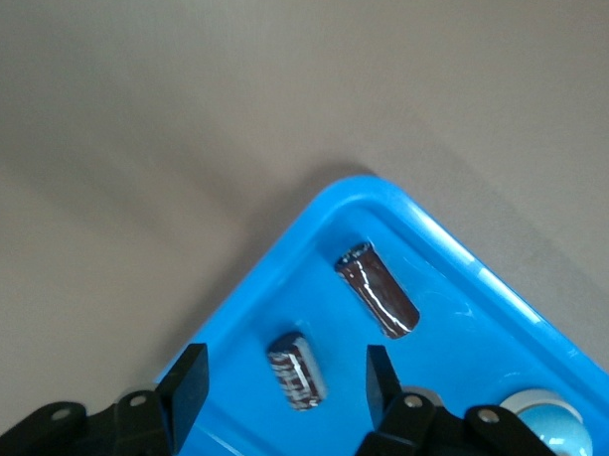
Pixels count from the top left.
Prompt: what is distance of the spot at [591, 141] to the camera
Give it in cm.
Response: I'd estimate 24.5 cm.

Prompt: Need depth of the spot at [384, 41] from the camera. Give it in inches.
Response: Approximately 9.3 in.

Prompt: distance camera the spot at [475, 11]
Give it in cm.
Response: 23.1 cm or so.

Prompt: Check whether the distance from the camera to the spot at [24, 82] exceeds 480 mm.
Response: No

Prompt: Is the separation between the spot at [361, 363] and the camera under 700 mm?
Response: Yes

